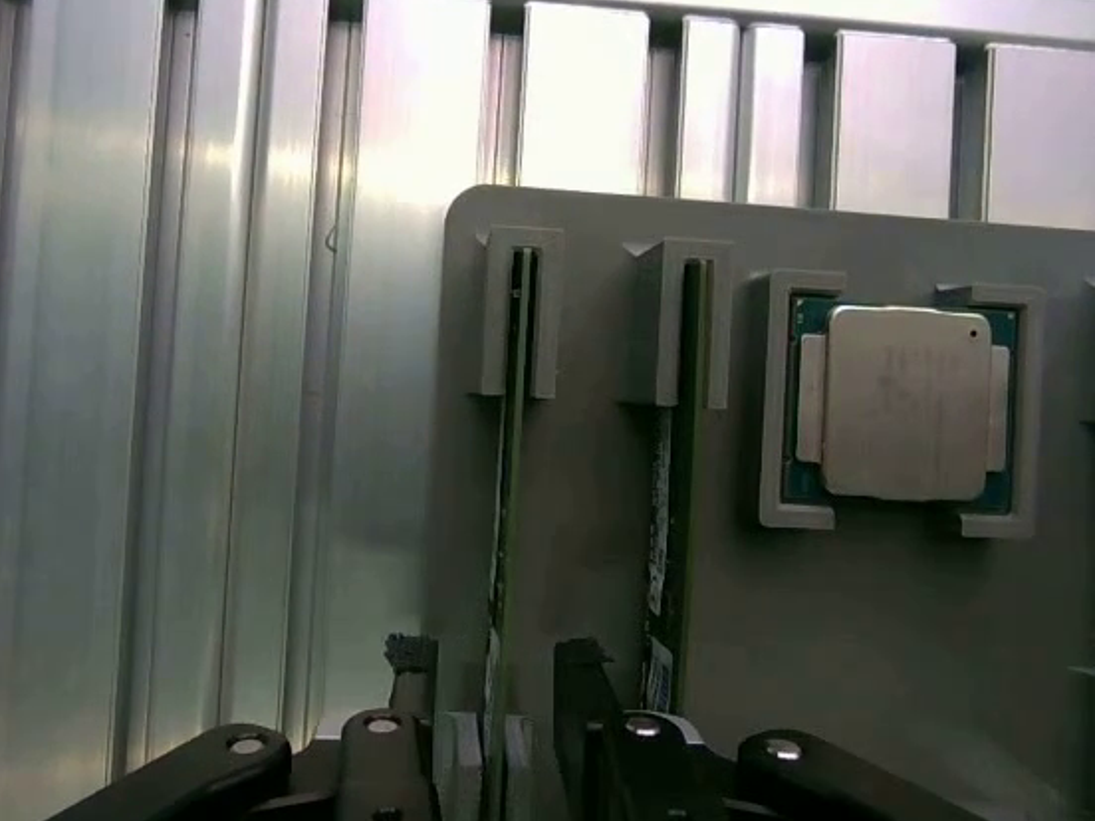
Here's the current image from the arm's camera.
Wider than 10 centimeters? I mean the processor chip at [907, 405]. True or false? false
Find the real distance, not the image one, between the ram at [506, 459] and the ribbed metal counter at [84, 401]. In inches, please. approx. 4 inches
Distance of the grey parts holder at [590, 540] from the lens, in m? approx. 0.18 meters
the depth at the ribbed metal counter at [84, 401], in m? approx. 0.19 meters
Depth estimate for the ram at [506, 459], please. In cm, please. approx. 17 centimeters
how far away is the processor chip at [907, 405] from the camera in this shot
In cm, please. approx. 17 centimeters
